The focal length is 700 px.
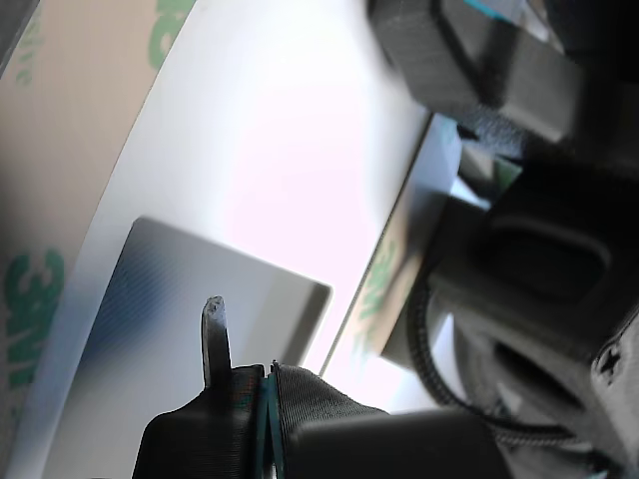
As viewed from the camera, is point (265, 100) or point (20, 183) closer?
point (20, 183)

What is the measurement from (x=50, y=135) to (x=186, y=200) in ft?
0.12

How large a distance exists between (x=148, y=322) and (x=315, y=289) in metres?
0.06

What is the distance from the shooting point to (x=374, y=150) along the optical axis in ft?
0.57

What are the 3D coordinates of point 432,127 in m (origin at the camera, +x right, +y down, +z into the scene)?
(0.030, -0.037, 0.197)

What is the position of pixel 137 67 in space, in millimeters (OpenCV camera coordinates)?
(-31, -30, 101)

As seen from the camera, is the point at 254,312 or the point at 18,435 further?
the point at 254,312

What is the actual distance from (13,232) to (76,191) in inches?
0.51

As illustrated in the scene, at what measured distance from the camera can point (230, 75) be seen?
0.397 feet

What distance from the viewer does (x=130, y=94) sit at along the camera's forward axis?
10.2 cm

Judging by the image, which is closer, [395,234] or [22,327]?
[22,327]

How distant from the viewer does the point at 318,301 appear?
17.9 cm

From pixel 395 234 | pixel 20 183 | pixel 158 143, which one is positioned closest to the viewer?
pixel 20 183

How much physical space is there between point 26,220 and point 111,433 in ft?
0.18

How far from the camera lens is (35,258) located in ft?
0.32

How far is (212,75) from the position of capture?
0.384 ft

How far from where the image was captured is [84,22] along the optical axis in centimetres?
8.8

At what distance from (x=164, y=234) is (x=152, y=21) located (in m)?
0.04

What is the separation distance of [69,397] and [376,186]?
0.10 metres

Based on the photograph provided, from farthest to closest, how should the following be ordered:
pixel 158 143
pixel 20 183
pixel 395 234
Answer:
pixel 395 234 → pixel 158 143 → pixel 20 183

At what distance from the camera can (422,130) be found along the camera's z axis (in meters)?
0.19

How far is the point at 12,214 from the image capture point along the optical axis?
0.09 meters

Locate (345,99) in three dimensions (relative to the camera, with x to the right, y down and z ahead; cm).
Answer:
(0.3, -3.6, 15.5)
